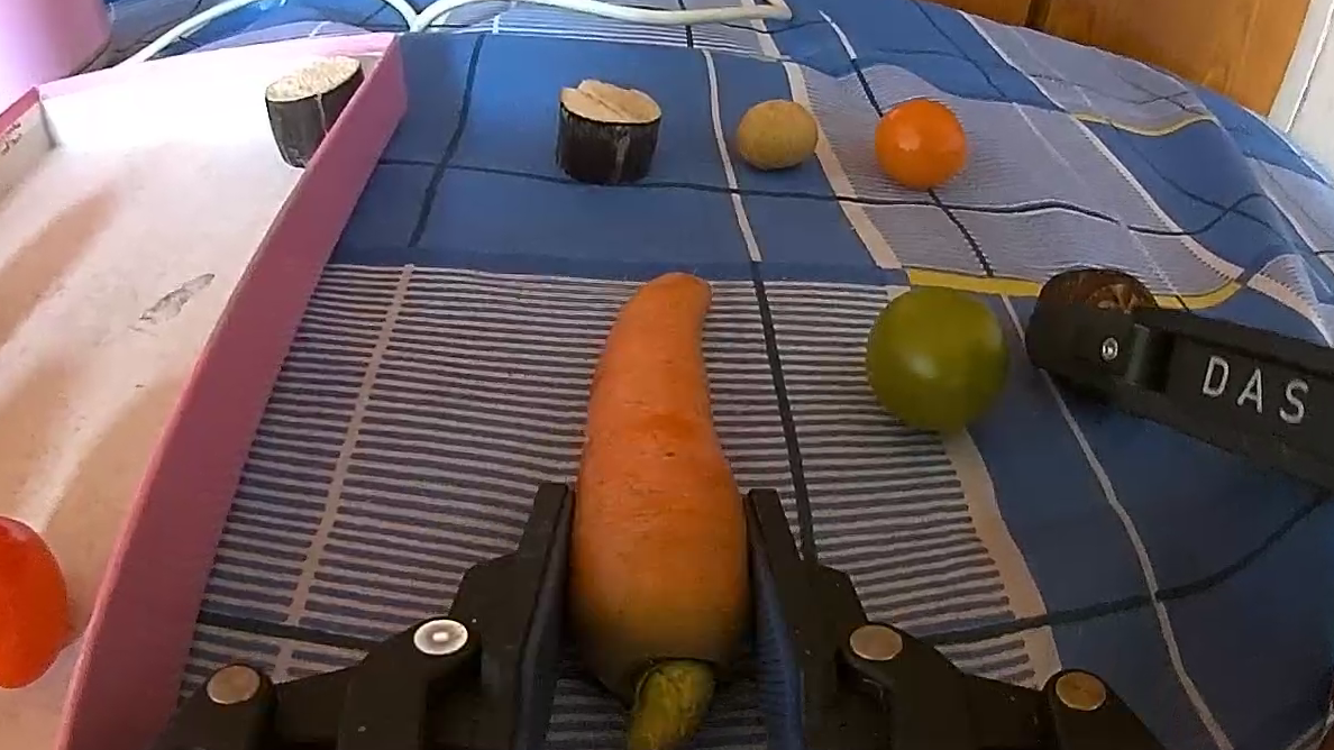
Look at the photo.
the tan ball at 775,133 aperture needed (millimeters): 29
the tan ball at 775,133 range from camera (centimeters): 22.7
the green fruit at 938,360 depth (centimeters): 13.6
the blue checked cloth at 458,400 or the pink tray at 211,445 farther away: blue checked cloth
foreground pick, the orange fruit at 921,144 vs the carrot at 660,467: carrot
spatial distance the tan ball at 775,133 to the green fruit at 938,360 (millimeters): 118
